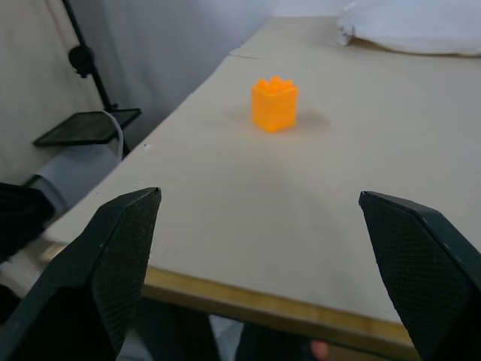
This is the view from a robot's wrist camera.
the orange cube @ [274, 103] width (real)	47 mm
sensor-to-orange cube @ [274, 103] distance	289 mm
